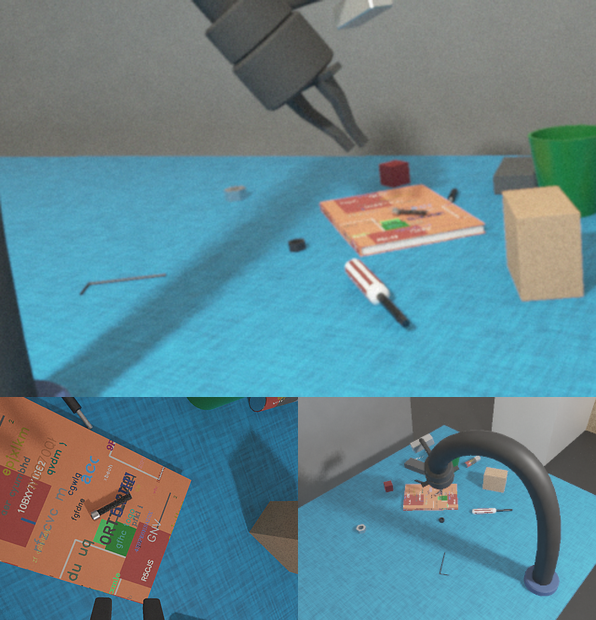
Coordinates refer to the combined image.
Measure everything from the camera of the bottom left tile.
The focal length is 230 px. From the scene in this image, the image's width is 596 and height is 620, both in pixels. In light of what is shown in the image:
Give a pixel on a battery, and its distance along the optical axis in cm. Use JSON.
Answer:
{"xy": [275, 399], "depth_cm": 24.6}

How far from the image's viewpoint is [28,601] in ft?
0.599

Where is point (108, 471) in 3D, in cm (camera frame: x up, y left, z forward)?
(3.1, 3.5, 19.5)

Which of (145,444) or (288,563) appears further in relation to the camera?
(288,563)

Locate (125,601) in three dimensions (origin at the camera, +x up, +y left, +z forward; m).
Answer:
(-0.085, 0.022, 0.213)

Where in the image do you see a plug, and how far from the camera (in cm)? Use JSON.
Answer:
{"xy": [74, 406], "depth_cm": 18.5}

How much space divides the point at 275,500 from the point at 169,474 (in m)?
0.137

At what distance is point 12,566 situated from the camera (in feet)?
0.582

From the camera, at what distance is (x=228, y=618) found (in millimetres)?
256

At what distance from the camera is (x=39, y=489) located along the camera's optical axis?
0.175 m

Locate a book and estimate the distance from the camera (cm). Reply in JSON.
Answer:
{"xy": [50, 496], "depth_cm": 17.8}

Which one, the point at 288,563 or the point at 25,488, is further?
the point at 288,563

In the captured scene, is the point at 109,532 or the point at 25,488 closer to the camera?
the point at 25,488

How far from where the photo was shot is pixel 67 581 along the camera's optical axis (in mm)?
186

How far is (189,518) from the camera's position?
9.29 inches

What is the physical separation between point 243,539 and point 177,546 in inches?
3.07

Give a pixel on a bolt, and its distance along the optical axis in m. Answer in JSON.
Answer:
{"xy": [109, 507], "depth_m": 0.190}

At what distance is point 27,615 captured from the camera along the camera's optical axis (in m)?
0.182

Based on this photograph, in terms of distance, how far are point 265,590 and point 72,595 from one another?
0.686 ft

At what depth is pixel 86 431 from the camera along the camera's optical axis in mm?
188

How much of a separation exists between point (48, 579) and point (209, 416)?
0.215 metres
